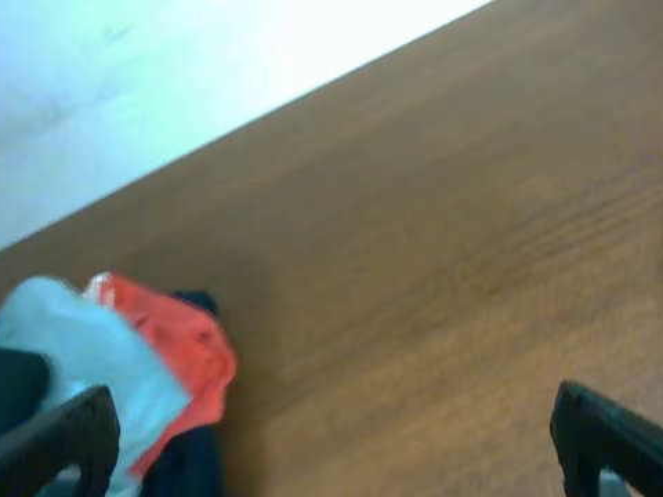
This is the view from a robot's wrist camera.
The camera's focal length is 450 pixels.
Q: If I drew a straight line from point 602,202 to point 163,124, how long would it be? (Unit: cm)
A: 51.8
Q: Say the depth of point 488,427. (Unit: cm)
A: 28.4
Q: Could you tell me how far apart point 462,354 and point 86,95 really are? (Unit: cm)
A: 52.0
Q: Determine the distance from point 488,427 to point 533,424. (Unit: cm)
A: 2.8
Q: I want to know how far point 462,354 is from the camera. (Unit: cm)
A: 32.0
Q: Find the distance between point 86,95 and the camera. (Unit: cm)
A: 54.4
